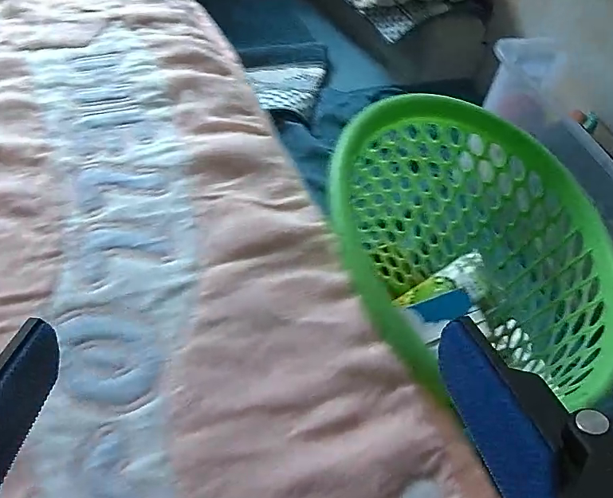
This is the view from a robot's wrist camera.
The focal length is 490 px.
How far from the camera would you say the spot at pixel <336, 25> is? No need to be exact.
~1.05 m.
Distance of the spot at pixel <158, 45> from the lens? No need to be exact.
~0.35 m.
How distant is the spot at pixel <508, 111> from the spot at pixel <477, 12>? No need to be exact.
~0.40 m.
Measure how far the spot at pixel <336, 25> and the spot at pixel <158, 45> are from each other. No need to be exact.
~0.81 m.
Give me the range from the camera to the spot at pixel <477, 12>. No need to be exact.
~0.92 m.
Guess how far the spot at pixel <265, 218> is from the lens. No need to be exact.
~0.28 m.
From the camera, how far is the spot at pixel <283, 154>? No need to be exact.
~0.32 m.
